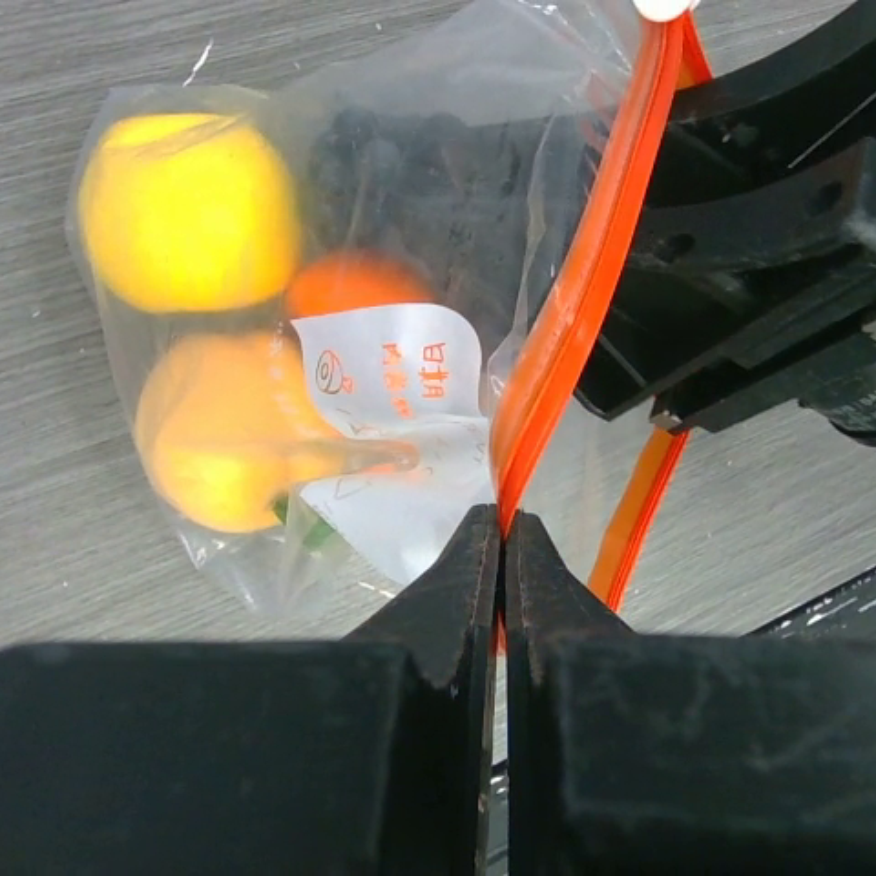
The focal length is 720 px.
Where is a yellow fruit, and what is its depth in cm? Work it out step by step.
Position in the image: (188, 218)
Opposite edges: (79, 212), (296, 212)
Apparent span = 296 - 79 = 217 px
Real span ~ 7.5 cm
Depth = focal length * real span / apparent span = 720 * 7.5 / 217 = 24.9 cm
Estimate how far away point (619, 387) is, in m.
0.203
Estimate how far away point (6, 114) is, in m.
0.287
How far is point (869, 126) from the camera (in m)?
0.154
